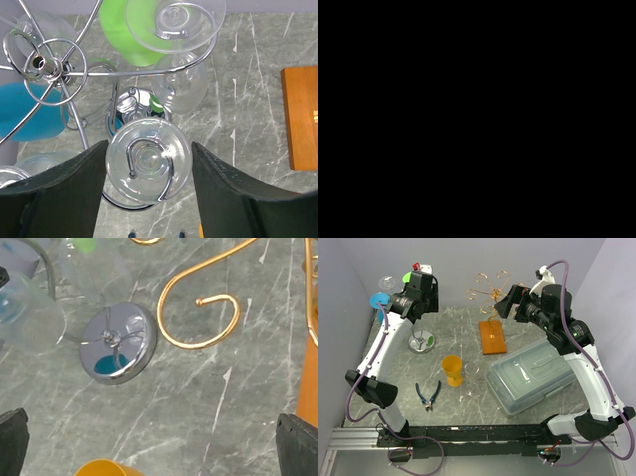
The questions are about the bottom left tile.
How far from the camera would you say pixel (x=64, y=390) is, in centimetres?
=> Around 75.8 centimetres.
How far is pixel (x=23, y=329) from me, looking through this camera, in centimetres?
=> Looks like 45.2 centimetres.
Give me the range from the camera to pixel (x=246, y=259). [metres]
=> 0.677 metres, roughly.
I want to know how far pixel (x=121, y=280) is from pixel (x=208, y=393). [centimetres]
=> Straight line: 20.7 centimetres.
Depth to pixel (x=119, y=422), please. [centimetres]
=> Roughly 67.6 centimetres from the viewpoint.
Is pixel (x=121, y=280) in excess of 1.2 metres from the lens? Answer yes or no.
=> no
